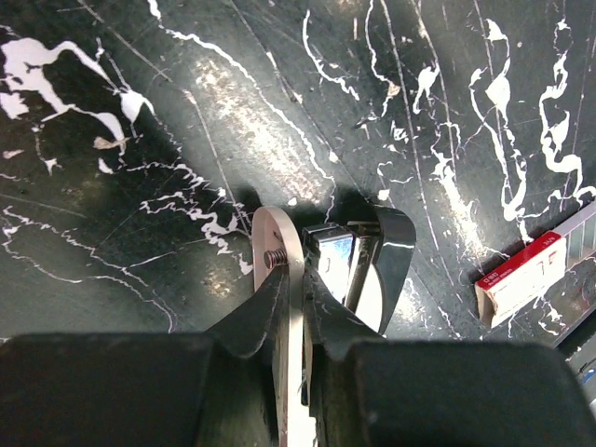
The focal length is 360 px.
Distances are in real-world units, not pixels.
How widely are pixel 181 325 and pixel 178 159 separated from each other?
7.7 centimetres

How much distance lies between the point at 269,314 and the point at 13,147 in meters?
0.100

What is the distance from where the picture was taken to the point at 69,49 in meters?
0.112

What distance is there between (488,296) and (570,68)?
14.0 cm

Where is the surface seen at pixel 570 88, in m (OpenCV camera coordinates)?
(0.153, -0.078, 0.203)

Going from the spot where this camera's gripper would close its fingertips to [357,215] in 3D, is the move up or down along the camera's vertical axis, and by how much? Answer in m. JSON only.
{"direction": "up", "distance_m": 0.025}

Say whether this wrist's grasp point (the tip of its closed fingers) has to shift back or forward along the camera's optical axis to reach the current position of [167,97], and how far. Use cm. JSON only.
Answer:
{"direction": "back", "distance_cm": 2.2}

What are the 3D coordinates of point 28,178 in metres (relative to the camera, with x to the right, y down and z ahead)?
(-0.091, -0.016, 0.121)

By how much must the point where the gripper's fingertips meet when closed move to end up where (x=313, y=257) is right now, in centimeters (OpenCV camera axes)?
(0.8, -0.6, 0.4)

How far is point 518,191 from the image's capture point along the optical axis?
0.724 ft

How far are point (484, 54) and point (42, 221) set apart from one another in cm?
20.2

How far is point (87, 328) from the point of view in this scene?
0.150 m

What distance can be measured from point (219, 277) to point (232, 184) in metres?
0.044

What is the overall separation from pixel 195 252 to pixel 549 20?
205 mm

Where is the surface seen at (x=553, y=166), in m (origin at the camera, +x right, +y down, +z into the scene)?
(0.159, -0.038, 0.224)

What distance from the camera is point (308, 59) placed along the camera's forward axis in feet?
0.463

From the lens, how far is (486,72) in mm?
176

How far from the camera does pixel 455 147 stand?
0.188 metres

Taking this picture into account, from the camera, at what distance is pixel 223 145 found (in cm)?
14.2

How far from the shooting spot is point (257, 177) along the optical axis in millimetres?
152

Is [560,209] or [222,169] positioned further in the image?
[560,209]

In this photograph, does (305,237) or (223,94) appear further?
(305,237)

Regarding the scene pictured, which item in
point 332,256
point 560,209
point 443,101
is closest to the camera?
point 332,256

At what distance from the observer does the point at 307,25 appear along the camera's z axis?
136mm

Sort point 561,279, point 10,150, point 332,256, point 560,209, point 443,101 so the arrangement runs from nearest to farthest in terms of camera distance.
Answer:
point 10,150 → point 332,256 → point 443,101 → point 560,209 → point 561,279

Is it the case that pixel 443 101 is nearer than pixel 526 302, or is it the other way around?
pixel 443 101

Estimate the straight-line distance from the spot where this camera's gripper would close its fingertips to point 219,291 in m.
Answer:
0.041
